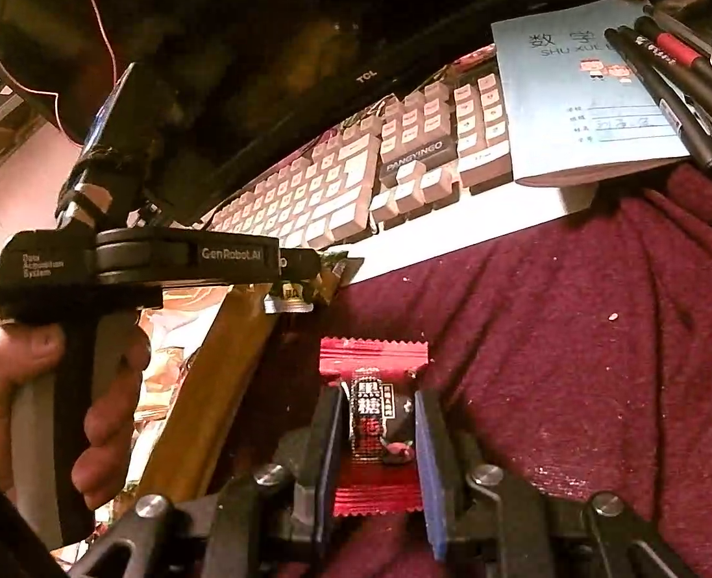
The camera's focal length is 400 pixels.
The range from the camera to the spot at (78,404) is 12.6 cm.
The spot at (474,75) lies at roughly 25.1 cm from the camera.
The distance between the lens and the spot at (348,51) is 28.6 cm.
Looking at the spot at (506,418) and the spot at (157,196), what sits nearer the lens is the spot at (506,418).
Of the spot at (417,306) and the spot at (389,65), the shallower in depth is the spot at (417,306).
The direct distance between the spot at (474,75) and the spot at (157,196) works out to 42.9 cm.
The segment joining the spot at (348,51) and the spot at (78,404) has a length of 30.5 cm.
